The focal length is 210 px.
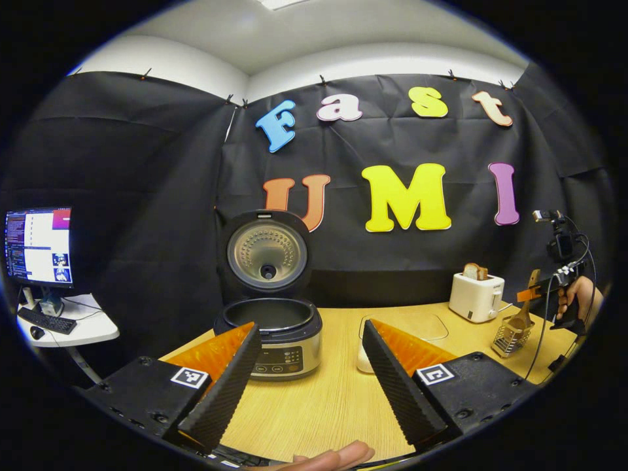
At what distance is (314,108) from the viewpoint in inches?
33.71

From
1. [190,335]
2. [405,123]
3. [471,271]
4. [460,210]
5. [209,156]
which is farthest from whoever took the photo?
[209,156]

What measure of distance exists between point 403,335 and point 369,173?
2.420 feet

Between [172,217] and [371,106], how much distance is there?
1.065 meters

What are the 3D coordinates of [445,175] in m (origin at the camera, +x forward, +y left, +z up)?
(0.618, -0.476, 0.249)

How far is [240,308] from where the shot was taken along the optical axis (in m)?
0.402

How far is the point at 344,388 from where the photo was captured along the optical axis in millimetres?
274

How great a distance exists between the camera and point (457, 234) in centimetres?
60.5

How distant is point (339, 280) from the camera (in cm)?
76.9

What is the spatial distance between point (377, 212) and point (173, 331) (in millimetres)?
1087

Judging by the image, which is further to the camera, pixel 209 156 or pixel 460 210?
pixel 209 156

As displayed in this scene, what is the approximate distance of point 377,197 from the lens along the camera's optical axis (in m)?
0.730

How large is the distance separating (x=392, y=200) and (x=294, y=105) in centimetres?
77.6

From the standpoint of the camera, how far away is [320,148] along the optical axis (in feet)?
2.759

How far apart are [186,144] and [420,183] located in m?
1.098

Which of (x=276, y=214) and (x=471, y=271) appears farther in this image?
(x=471, y=271)

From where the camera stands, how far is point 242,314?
39.3 cm

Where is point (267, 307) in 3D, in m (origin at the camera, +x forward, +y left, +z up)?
(0.438, 0.106, -0.185)

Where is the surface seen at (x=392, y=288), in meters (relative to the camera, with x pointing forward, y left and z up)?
(0.710, -0.293, -0.225)

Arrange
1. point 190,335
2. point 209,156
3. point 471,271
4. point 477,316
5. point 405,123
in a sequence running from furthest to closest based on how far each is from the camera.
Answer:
point 209,156 → point 190,335 → point 405,123 → point 471,271 → point 477,316

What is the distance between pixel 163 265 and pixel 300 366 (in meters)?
0.799

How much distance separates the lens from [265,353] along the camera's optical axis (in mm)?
267

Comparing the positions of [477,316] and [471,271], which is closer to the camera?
[477,316]
